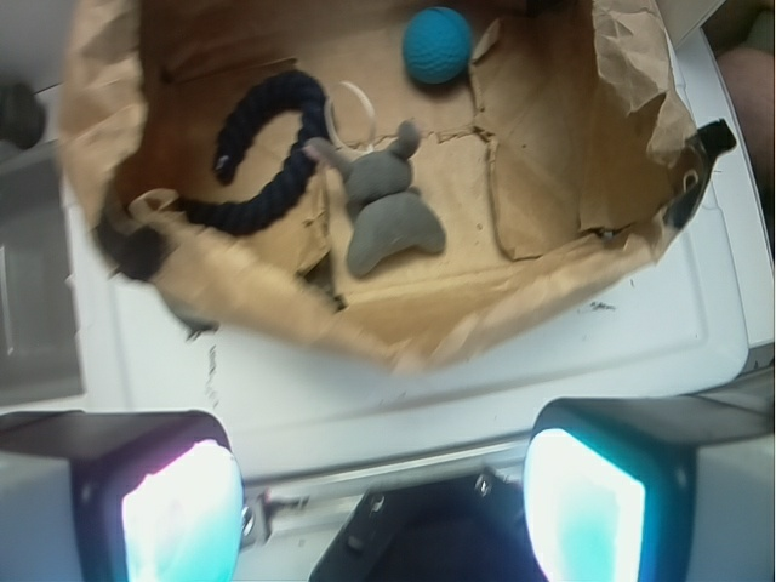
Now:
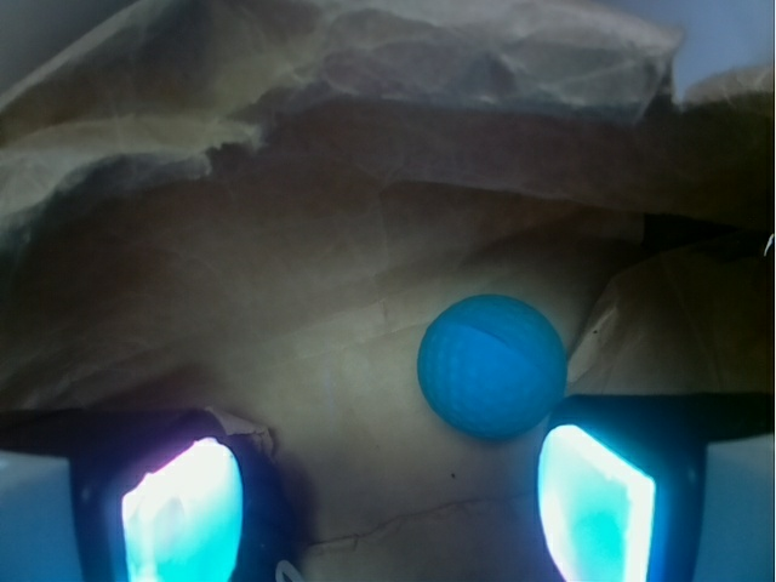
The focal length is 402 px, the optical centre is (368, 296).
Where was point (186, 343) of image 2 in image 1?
[278, 36]
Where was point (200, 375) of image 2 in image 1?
[283, 56]
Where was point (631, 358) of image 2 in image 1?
[511, 66]
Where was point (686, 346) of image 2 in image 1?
[541, 63]
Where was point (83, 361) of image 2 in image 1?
[225, 32]
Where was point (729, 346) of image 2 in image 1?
[561, 60]
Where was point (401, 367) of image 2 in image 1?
[393, 62]
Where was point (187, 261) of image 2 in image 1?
out of view
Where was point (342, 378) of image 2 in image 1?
[361, 64]
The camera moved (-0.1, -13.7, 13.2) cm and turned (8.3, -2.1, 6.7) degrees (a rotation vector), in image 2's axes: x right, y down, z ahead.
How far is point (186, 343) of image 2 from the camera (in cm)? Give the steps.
In image 1: (278, 36)
Lens distortion: too large to triangulate
Estimated depth: about 13.6 cm
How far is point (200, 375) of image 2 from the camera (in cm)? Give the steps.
In image 1: (283, 56)
Lens distortion: small
Without the rotation = (283, 56) rotated by (-8.3, 2.1, -6.7) degrees = (282, 140)
Shift in y = 140 - 375 = -235 px
Pixels from centre = 140 - 296 = -156 px
Depth = (focal length * move down - pixels from centre * move ahead) / shift = (402 * (-13.7) - (-156) * 13.2) / (-235) = (-5507.4 - (-2059.2)) / (-235) = -3448.2 / (-235) = 14.7 cm
